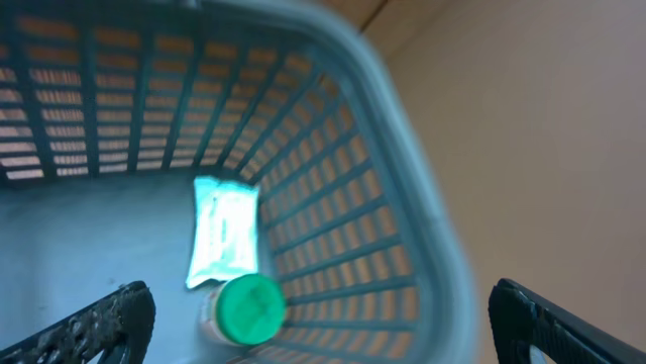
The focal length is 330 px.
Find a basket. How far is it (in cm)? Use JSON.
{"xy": [387, 123], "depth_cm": 27.9}
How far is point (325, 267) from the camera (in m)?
0.35
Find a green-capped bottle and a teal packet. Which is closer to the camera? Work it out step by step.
Green-capped bottle: pixel (248, 309), depth ~ 32.2 cm
Teal packet: pixel (224, 232), depth ~ 39.2 cm
Comparison: 32.2 < 39.2
Closer: green-capped bottle
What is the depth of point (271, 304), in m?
0.33
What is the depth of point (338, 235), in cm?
33.2
